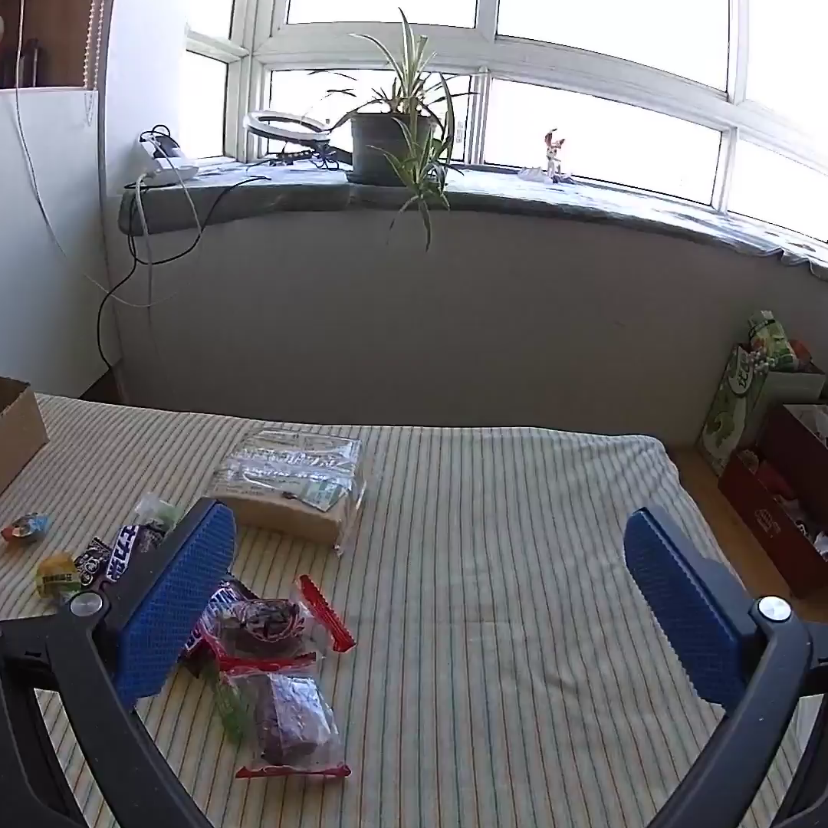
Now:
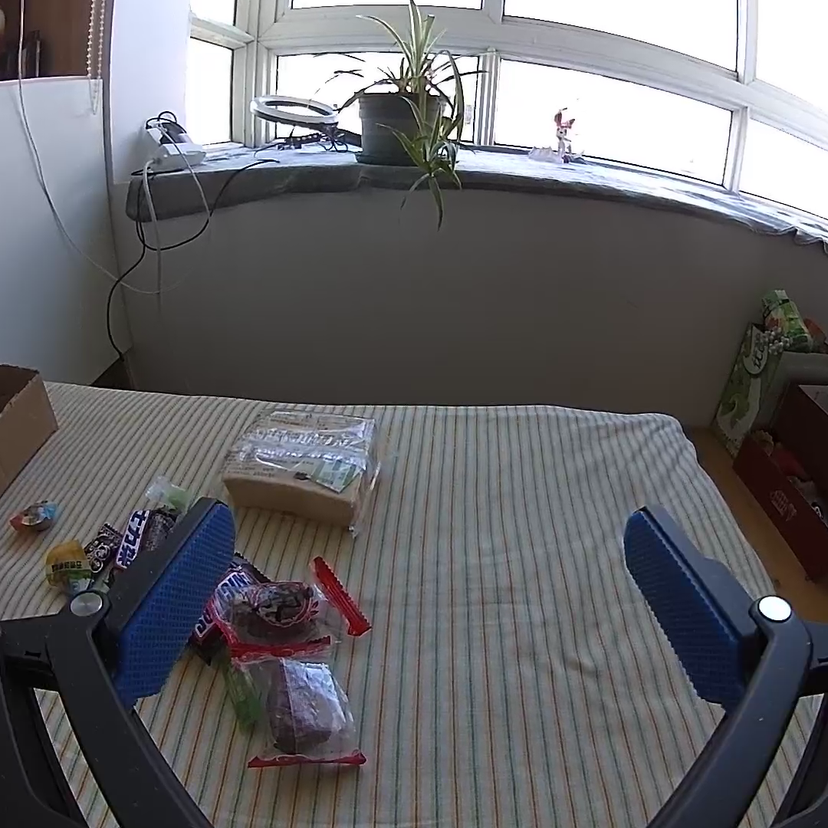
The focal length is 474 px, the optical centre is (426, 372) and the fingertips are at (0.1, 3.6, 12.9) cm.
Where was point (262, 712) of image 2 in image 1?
[250, 724]
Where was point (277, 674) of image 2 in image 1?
[265, 687]
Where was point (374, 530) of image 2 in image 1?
[359, 549]
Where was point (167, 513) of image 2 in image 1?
[156, 528]
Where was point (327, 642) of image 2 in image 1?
[313, 657]
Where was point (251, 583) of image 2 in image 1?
[239, 598]
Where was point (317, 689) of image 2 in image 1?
[303, 702]
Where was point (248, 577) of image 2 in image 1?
[235, 593]
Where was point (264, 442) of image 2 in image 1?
[252, 461]
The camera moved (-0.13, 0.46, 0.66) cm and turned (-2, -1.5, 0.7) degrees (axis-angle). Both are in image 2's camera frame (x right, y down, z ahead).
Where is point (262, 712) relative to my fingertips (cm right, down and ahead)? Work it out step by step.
Match in image 1: (250, 724)
Lens distortion: too large to triangulate
Estimated depth ≈ 17.3 cm
Right of the camera ≈ -7.8 cm
Down from the camera ≈ 16.3 cm
Offset = (right, down, depth) - fingertips = (-7.8, 16.3, 17.3) - (0.1, 3.6, 12.9) = (-7.9, 12.7, 4.4) cm
Would closing now pinch that exact spot? no
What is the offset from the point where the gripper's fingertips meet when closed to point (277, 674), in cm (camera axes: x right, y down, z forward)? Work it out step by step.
Match in image 1: (265, 687)
Lens distortion: too large to triangulate
Estimated depth ≈ 18.2 cm
Right of the camera ≈ -7.0 cm
Down from the camera ≈ 14.2 cm
Offset = (right, down, depth) - fingertips = (-7.0, 14.2, 18.2) - (0.1, 3.6, 12.9) = (-7.1, 10.6, 5.3) cm
Would closing now pinch that exact spot? no
